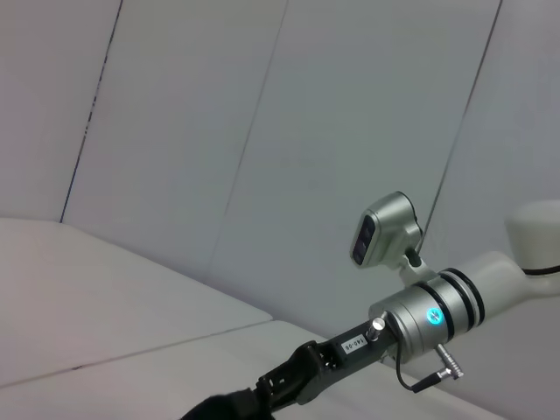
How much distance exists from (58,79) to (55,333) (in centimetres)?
60.1

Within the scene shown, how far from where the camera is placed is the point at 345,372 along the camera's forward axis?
0.446 meters

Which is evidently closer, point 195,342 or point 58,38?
point 195,342

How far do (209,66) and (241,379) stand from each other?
1.985ft

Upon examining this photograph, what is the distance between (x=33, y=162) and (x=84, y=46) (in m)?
0.244

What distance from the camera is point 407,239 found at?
0.539 metres

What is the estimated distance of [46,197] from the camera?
1080 mm

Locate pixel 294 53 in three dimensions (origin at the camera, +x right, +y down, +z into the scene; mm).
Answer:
(35, -277, 932)

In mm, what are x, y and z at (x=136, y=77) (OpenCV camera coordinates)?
(-273, -268, 1061)

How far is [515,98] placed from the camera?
799 millimetres

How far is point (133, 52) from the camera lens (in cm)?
106.4

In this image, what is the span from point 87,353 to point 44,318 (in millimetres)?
93

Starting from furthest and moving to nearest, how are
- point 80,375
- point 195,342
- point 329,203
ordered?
point 329,203 → point 195,342 → point 80,375

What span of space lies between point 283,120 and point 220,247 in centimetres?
25.8

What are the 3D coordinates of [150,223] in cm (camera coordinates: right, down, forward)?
(-24.0, 2.1, 104.1)

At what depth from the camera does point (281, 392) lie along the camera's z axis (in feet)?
1.404

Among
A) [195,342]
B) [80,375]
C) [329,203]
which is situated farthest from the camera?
[329,203]

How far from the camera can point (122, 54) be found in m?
1.074

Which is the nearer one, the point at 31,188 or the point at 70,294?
the point at 70,294

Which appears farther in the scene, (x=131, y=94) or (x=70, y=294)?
(x=131, y=94)

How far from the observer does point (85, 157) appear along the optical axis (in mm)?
1107

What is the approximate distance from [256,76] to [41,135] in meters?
0.430

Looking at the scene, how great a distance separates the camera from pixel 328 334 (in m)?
0.885
